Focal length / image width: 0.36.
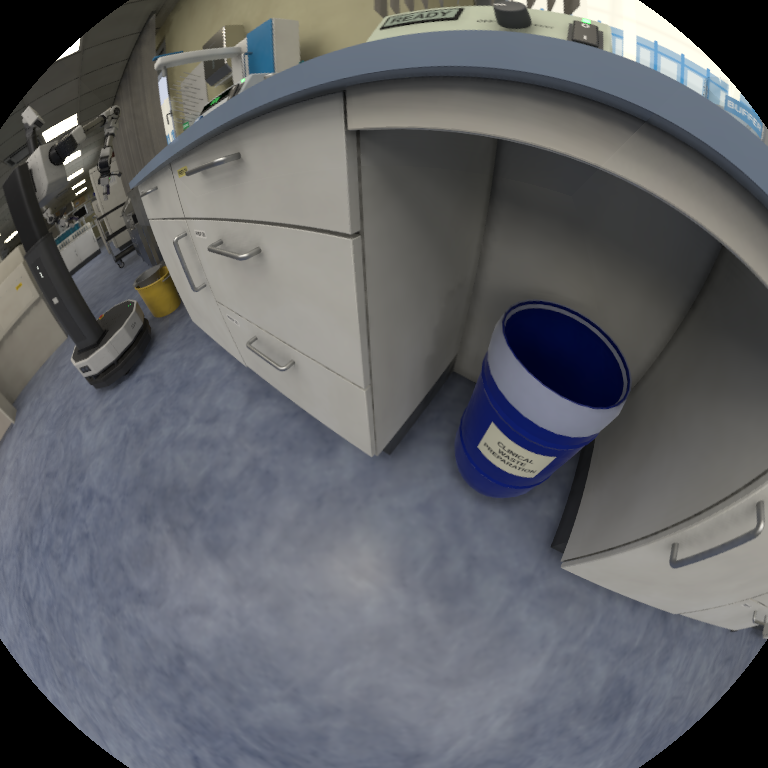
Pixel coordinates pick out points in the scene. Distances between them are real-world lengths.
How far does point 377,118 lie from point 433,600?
91.7cm

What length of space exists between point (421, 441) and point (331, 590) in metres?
0.541

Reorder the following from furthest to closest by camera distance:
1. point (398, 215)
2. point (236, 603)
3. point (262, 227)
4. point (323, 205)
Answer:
point (236, 603), point (262, 227), point (398, 215), point (323, 205)

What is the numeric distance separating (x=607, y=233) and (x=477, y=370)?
2.186 ft

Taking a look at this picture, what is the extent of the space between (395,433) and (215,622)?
2.692 ft

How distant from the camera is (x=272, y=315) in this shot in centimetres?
53.3

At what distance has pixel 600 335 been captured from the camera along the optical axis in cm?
50.1

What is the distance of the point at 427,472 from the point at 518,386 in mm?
483

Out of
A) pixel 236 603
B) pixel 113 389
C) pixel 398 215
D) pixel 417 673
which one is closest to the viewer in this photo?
pixel 398 215

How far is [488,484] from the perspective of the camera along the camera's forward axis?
0.673 metres

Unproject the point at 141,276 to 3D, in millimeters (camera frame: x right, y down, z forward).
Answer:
(-1715, -760, 1328)

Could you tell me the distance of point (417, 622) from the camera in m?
0.536

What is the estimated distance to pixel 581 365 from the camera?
1.940 ft

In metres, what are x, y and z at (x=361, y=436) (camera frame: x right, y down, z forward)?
(-0.055, 0.127, 0.665)

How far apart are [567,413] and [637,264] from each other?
45.2cm

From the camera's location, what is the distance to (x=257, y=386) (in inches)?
41.07

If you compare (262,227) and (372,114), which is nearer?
(372,114)

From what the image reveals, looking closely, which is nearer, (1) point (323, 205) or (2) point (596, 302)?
(1) point (323, 205)

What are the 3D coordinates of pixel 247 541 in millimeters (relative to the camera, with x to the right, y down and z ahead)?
(-407, 470, 667)

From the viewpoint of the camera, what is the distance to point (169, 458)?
821mm

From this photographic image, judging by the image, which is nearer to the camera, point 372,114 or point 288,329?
point 372,114

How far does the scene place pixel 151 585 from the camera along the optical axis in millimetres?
510

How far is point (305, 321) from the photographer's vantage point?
46.6cm
